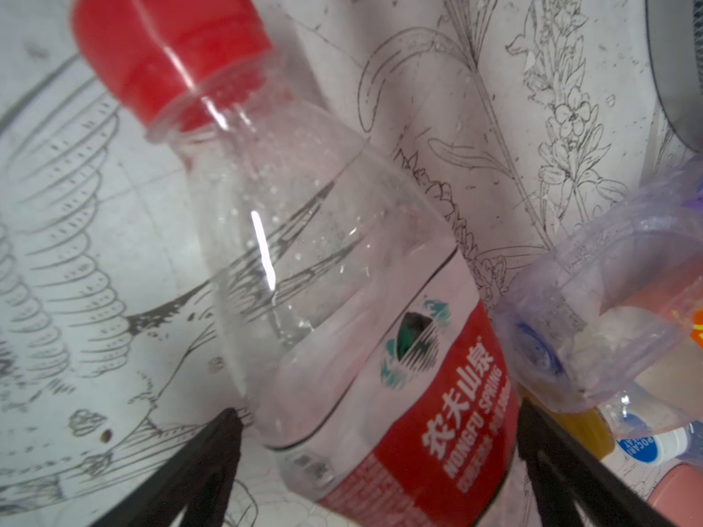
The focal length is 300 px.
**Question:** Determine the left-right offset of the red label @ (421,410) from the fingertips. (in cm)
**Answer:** 1.1cm right

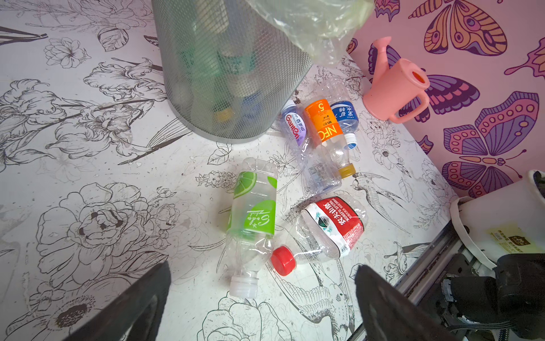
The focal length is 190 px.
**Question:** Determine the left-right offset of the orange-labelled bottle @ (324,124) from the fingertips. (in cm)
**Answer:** 11.9cm right

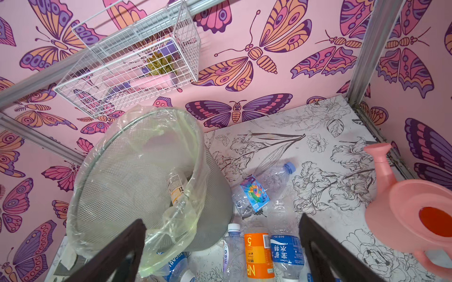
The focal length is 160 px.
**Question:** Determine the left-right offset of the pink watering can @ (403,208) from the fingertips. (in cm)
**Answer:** 29.6cm right

